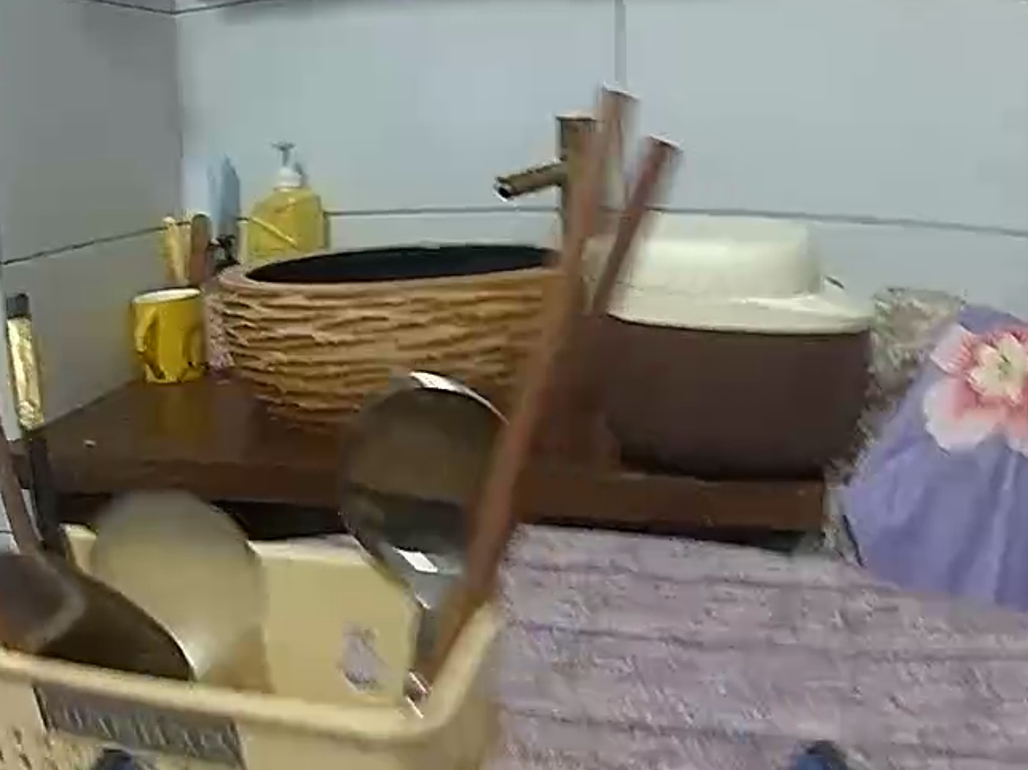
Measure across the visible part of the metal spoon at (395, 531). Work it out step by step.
Real size ~ 3.1 cm
Edges: (343, 518), (467, 549)
Apparent size = sqrt((467 - 343)**2 + (549 - 518)**2) = 128 px
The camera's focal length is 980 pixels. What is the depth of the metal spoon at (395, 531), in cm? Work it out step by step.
Distance from the camera = focal length * real size / apparent size = 980 * 3.1 / 128 = 23.7 cm
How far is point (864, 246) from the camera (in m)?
1.097
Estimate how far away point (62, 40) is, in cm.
95.9
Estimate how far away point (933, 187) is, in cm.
105.1
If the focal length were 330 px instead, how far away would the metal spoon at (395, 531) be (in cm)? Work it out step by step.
Distance from the camera = focal length * real size / apparent size = 330 * 3.1 / 128 = 8.0 cm
